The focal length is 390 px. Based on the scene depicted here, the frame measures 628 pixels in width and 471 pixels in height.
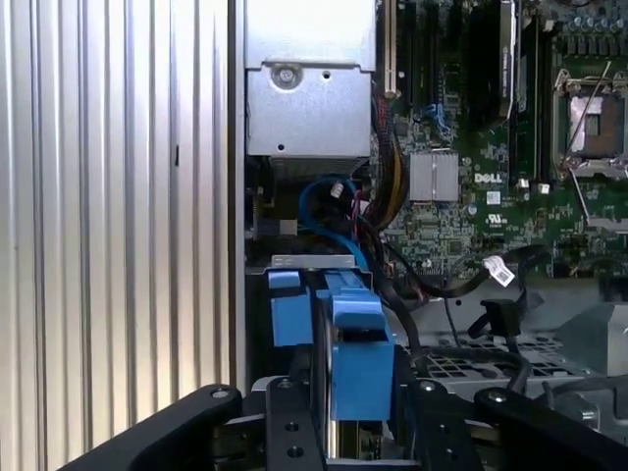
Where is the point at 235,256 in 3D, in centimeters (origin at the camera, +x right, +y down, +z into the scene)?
(-3.9, 0.8, 19.1)

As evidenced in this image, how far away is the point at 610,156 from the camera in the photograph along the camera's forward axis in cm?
35.5

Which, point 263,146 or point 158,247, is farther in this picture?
point 158,247

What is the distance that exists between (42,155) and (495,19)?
39.2 centimetres

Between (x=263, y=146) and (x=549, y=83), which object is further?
(x=549, y=83)

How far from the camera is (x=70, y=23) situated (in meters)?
0.343

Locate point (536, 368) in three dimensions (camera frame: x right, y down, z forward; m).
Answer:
(0.170, 0.099, 0.295)

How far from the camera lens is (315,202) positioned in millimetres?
276

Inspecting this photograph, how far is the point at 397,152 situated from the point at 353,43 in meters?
0.089

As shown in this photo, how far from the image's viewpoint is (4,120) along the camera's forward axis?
340 mm

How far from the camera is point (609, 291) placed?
1.234 ft

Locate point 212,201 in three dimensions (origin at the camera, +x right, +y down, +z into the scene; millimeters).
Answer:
(-95, -36, 359)

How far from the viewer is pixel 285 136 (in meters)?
0.193

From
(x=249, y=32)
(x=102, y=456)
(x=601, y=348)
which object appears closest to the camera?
(x=102, y=456)

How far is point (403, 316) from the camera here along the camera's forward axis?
0.796ft

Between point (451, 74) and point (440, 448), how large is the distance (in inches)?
13.27

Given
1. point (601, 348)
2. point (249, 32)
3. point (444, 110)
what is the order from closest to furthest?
1. point (249, 32)
2. point (601, 348)
3. point (444, 110)

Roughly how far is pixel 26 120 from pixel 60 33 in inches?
3.27

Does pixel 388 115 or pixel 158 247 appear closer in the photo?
pixel 388 115

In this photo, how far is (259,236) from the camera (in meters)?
0.219

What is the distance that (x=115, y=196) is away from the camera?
0.350 meters

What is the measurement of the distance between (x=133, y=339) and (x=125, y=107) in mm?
212

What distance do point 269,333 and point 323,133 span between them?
4.36 inches
